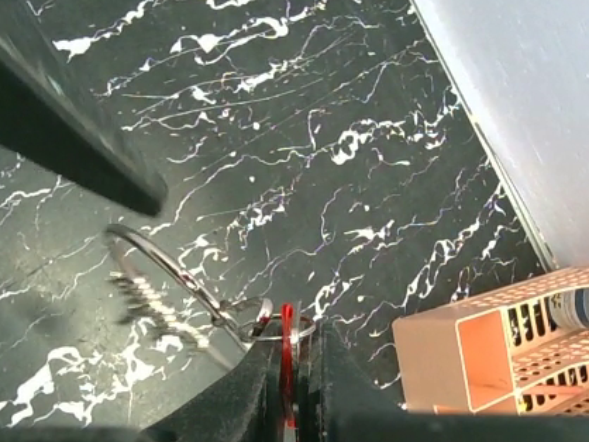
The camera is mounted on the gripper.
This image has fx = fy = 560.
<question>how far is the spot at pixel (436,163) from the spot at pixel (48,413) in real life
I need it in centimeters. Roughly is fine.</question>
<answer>44</answer>
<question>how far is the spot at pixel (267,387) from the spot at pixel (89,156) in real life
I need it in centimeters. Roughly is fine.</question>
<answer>6</answer>
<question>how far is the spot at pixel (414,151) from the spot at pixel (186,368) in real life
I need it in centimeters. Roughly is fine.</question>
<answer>33</answer>
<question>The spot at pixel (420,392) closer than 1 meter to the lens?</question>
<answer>yep</answer>
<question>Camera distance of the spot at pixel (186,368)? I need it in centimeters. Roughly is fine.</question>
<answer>44</answer>
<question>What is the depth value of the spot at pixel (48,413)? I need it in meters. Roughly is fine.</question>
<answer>0.38</answer>
